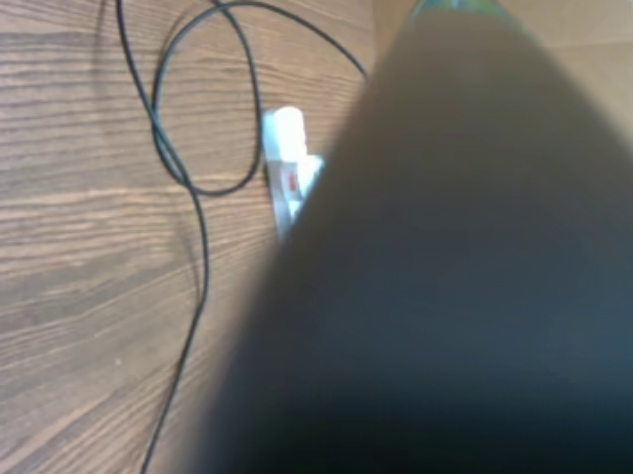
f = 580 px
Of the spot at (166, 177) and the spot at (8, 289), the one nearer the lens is the spot at (8, 289).
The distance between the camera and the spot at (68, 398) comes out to 46.3 centimetres.
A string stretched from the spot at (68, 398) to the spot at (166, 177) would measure 20.5 centimetres.
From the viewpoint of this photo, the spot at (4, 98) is 42.5 centimetres away.
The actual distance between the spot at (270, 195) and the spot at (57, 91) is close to 28.4 centimetres.
